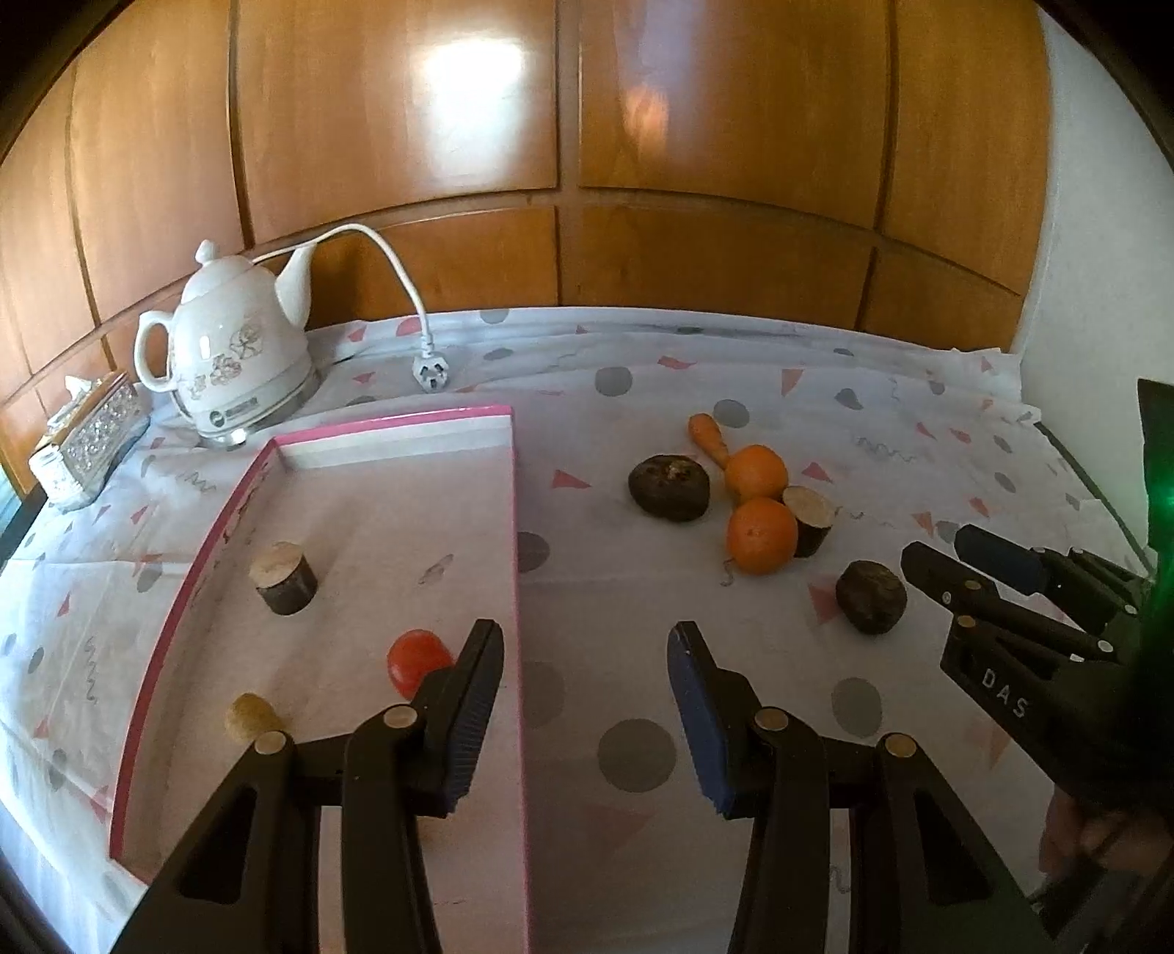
Q1. If a spotlight crossed the photo starting at the right edge, would it light the white kettle after or before lighting the centre?
A1. After

Q2. If the items were listed from top to bottom as they appear in the image, would the carrot come before the red tomato located at <417, 650>?
A2. Yes

Q3. Suppose the image is a map with north at the top. Is the red tomato located at <417, 650> north of the carrot?
A3. No

Q4. If the carrot were nudged slightly to the right in the image, would the gap between it and the red tomato located at <417, 650> in the photo shrink?
A4. No

Q5. If I'm looking into the lens and want the red tomato located at <417, 650> moved next to the carrot, do I move it to my right or left?
A5. Left

